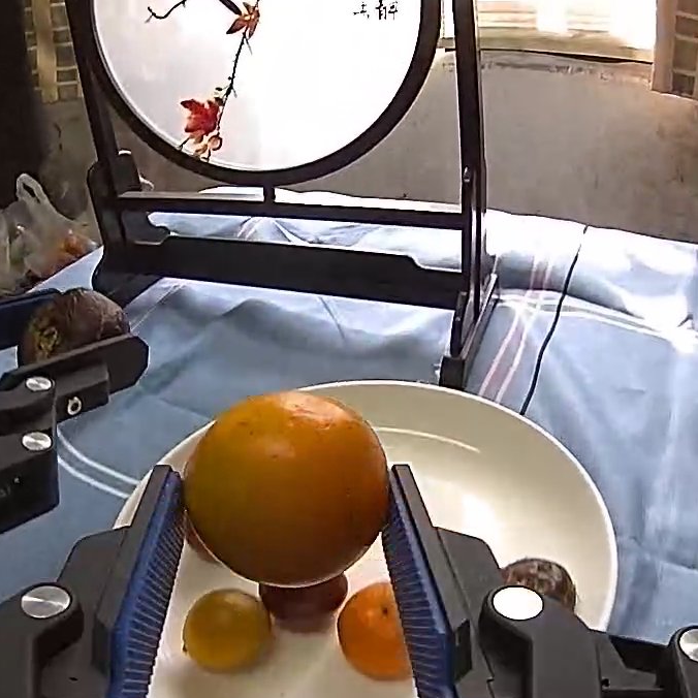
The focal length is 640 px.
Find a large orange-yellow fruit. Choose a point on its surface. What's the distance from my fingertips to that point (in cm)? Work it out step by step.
Where the fingertips would meet: pixel (289, 497), depth ≈ 12.9 cm
Large orange-yellow fruit: pixel (288, 474), depth ≈ 10.8 cm
Ahead = object depth − fingertip depth = 10.8 − 12.9 = -2.1 cm
Right of the fingertips ≈ 0.0 cm
Down from the fingertips ≈ -1.0 cm
Straight-line distance = √(ahead² + right² + down²) = √((-2.1)² + 0.0² + (-1.0)²) = 2.3 cm
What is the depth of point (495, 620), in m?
0.074
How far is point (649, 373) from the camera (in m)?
0.418
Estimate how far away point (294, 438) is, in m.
0.111
